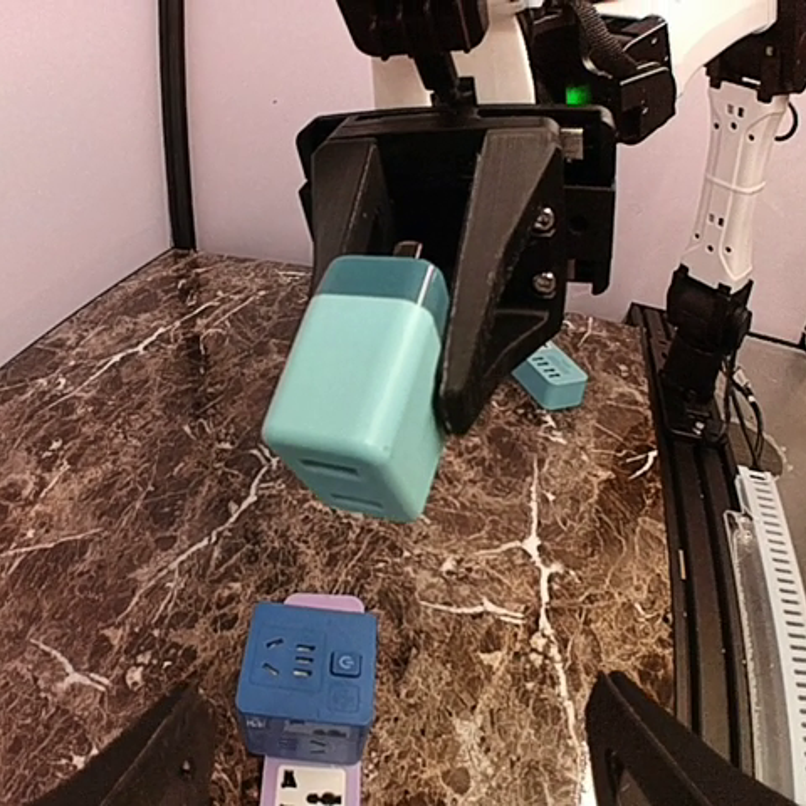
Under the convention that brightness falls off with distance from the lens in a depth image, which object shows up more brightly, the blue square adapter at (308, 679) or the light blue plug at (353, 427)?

the light blue plug

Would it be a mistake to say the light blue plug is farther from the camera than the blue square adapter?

yes

